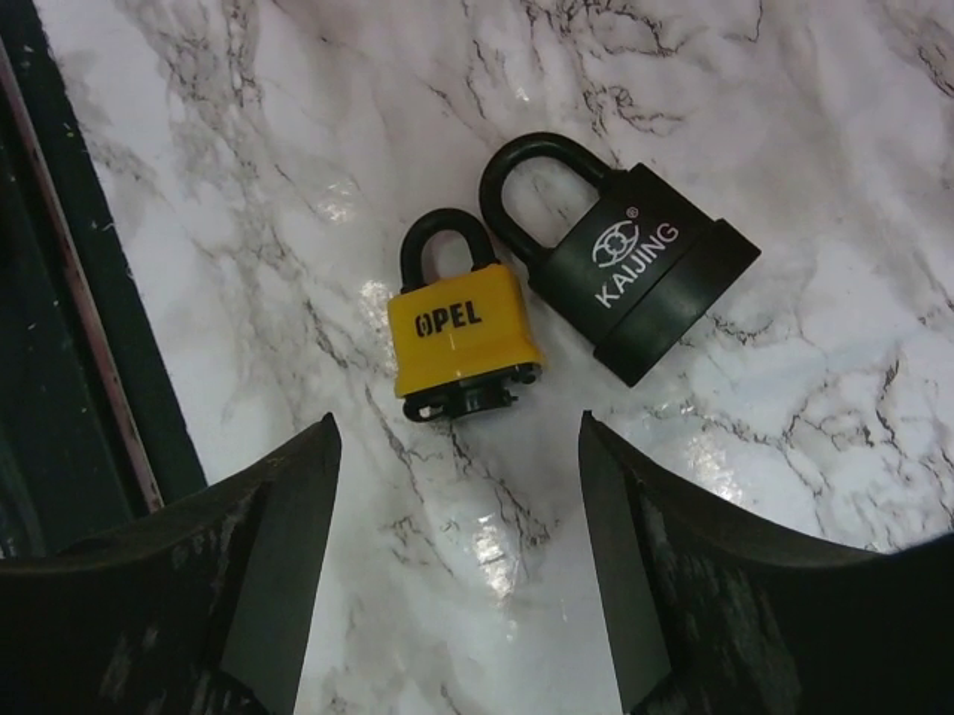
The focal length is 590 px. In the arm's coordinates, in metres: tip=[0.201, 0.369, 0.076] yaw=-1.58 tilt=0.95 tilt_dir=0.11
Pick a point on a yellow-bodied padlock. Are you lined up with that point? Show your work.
Yellow-bodied padlock: at (462, 326)
Spot straight below the gripper: (492, 426)
Offset right in the picture ~ -0.005 m
Offset up in the picture ~ 0.032 m
Picture right, in the arm's axes = (cos(yaw), sin(yaw)) = (cos(-1.58), sin(-1.58)) = (-0.009, -1.000)
Picture up, in the arm's axes = (-sin(yaw), cos(yaw)) = (1.000, -0.009)
Move = offset right * picture right + offset up * picture up = -0.005 * (-0.009, -1.000) + 0.032 * (1.000, -0.009) = (0.032, 0.005) m
Target = tip + move = (0.201, 0.369) + (0.032, 0.005) = (0.233, 0.374) m
Length of the move = sqrt(0.032**2 + 0.005**2) = 0.032 m
Lined up (within 0.02 m)? 0.032 >= 0.02, so no
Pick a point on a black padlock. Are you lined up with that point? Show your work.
Black padlock: at (644, 264)
Spot straight below the gripper: (492, 426)
Offset right in the picture ~ 0.051 m
Offset up in the picture ~ 0.049 m
Picture right, in the arm's axes = (cos(yaw), sin(yaw)) = (cos(-1.58), sin(-1.58)) = (-0.009, -1.000)
Picture up, in the arm's axes = (-sin(yaw), cos(yaw)) = (1.000, -0.009)
Move = offset right * picture right + offset up * picture up = 0.051 * (-0.009, -1.000) + 0.049 * (1.000, -0.009) = (0.049, -0.051) m
Target = tip + move = (0.201, 0.369) + (0.049, -0.051) = (0.250, 0.318) m
Length of the move = sqrt(0.049**2 + (-0.051)**2) = 0.071 m
Lined up (within 0.02 m)? 0.071 >= 0.02, so no
